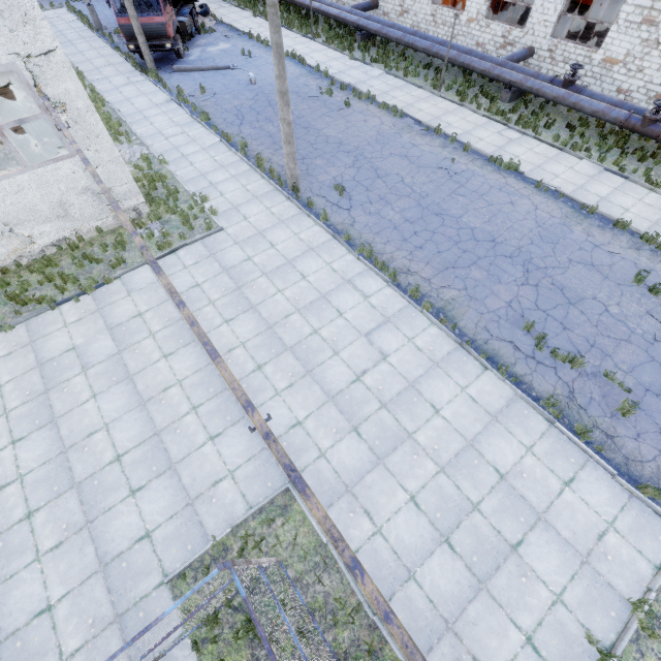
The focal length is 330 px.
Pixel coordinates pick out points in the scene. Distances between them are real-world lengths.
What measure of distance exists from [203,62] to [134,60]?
4.36 meters

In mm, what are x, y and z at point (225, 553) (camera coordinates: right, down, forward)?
(-2213, 4698, 6977)

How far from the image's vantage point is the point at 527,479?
25.2 ft

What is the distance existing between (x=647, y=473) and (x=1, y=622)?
14.0m

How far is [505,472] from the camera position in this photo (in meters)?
7.77

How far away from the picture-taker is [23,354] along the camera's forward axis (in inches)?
384

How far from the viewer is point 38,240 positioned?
11.6 metres

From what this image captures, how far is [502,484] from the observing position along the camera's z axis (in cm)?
762

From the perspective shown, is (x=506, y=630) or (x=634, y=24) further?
(x=634, y=24)

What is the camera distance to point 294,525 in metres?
7.24

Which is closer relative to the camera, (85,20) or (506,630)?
(506,630)

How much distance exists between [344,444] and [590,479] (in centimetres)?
573

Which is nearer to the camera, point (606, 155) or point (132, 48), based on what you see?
point (606, 155)

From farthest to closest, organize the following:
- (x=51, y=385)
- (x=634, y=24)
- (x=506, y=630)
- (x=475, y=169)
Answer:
(x=634, y=24), (x=475, y=169), (x=51, y=385), (x=506, y=630)

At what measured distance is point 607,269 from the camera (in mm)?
11289

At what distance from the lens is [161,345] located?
32.4ft

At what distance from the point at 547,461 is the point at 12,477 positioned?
41.8 ft

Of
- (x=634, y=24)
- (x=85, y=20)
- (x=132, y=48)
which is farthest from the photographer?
(x=85, y=20)

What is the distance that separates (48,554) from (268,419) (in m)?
7.07

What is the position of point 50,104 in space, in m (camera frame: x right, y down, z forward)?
(-7.38, -5.94, 8.70)

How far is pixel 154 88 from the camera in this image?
2008 centimetres

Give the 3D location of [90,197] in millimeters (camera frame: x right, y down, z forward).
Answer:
(-8543, -4721, 11758)

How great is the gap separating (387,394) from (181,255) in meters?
8.80
